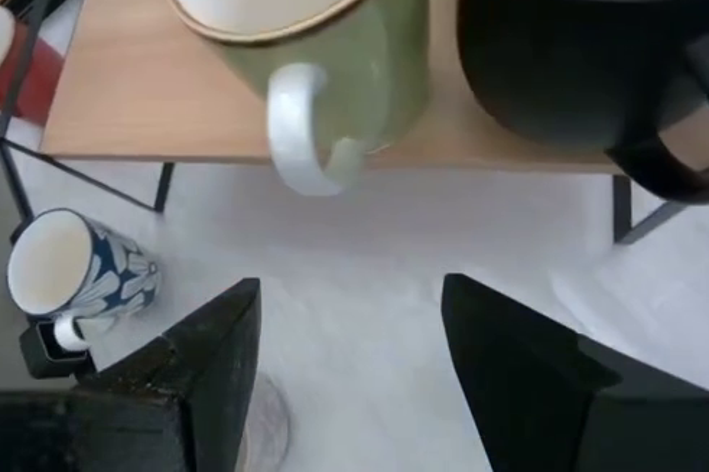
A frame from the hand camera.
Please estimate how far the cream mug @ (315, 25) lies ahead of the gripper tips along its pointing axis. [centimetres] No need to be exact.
It's 5 centimetres.

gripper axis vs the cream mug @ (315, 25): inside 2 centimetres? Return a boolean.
false

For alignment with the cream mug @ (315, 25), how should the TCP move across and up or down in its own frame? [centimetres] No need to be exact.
The gripper should go 1 centimetre to the left and 6 centimetres up.

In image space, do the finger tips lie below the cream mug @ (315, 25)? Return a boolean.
True.

